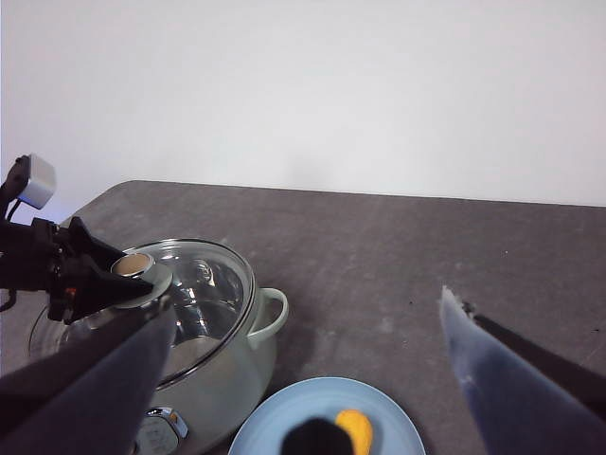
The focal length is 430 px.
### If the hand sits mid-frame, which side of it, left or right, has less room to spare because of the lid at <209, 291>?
Left.

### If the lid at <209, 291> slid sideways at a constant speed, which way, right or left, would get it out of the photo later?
Right.

